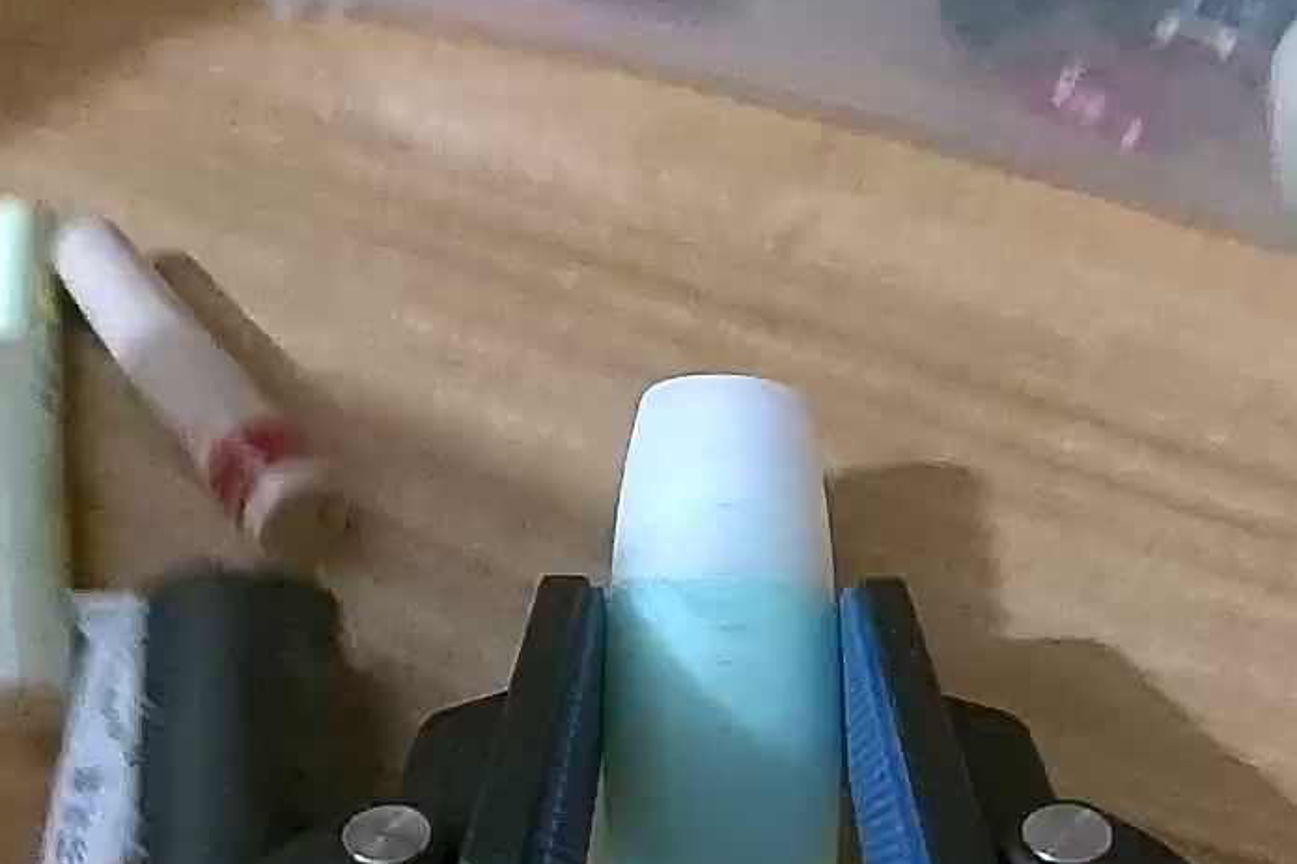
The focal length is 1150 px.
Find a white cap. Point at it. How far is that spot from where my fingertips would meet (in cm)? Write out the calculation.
Where the fingertips would meet: at (719, 650), depth ≈ 12.9 cm
White cap: at (726, 473), depth ≈ 12.8 cm
Forward = object depth − fingertip depth = 12.8 − 12.9 = -0.1 cm
Right of the fingertips ≈ 0.1 cm
Down from the fingertips ≈ -2.1 cm
Total distance = √(forward² + right² + down²) = √((-0.1)² + 0.1² + (-2.1)²) = 2.1 cm
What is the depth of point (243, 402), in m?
0.158
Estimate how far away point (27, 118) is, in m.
0.238
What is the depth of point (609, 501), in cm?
15.9
